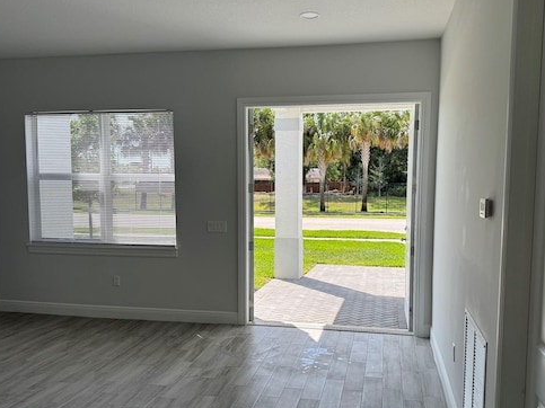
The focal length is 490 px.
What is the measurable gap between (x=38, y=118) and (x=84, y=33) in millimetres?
1483

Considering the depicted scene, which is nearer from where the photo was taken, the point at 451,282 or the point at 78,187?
the point at 451,282

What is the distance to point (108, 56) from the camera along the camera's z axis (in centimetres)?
508

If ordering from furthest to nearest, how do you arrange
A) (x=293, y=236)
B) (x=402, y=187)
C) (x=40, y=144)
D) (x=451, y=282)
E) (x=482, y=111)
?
(x=402, y=187) → (x=293, y=236) → (x=40, y=144) → (x=451, y=282) → (x=482, y=111)

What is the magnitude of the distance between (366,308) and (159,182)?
2.73m

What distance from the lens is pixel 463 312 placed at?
2791 mm

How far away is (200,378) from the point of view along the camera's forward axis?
11.9 feet

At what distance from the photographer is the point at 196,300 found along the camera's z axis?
16.5ft

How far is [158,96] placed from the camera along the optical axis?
4998mm

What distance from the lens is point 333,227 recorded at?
1297 cm

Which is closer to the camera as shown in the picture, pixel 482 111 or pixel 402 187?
pixel 482 111

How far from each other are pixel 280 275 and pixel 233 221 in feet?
9.37

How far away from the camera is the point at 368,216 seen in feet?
44.0

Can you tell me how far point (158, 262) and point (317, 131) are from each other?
8073mm

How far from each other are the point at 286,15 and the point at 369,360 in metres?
2.79

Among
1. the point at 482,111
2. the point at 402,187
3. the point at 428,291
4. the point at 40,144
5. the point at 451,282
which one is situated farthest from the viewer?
the point at 402,187

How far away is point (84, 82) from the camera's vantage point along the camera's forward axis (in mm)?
5155

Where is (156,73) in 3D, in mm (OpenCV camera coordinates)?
(-1152, -1293, 4990)

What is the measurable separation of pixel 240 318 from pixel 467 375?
275 cm

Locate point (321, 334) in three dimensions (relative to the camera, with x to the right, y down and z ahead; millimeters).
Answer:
(465, 1247, 4648)

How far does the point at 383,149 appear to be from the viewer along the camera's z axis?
12.6 meters

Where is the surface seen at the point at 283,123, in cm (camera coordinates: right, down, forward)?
(17, -118, 729)

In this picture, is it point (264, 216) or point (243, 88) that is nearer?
point (243, 88)
